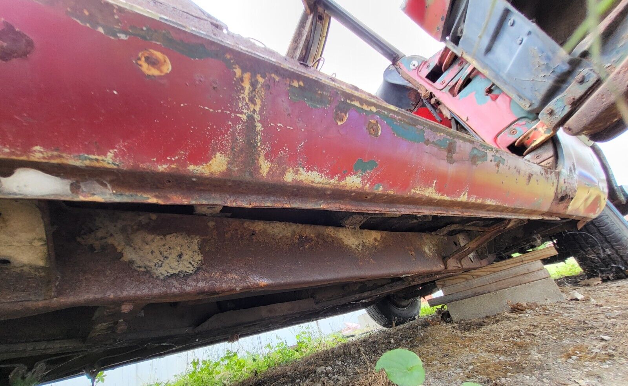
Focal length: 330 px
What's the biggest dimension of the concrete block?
Taking its longest dimension, the concrete block measures about 39.6 cm.
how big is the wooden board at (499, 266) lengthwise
The length of the wooden board at (499, 266) is about 44.8 cm.
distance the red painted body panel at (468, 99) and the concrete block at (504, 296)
The straight-line distance between the red painted body panel at (468, 99) and the concrete block at (504, 296) is 73.1 cm.
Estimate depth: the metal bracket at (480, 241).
The range from the camera to the metal bracket at (480, 241) is 100.0 cm.
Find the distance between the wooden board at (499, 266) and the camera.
The camera depth at the wooden board at (499, 266) is 118.8 cm.
